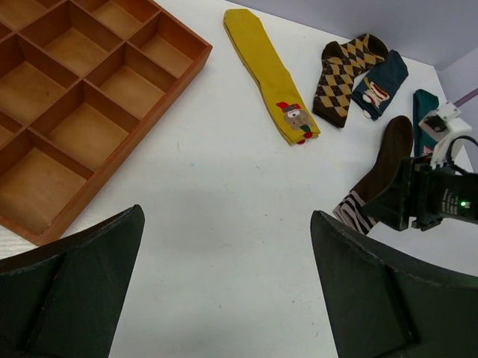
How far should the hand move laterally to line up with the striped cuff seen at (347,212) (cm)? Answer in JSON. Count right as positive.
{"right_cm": 18.6}
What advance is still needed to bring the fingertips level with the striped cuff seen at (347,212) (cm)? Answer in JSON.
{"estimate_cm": 18.9}
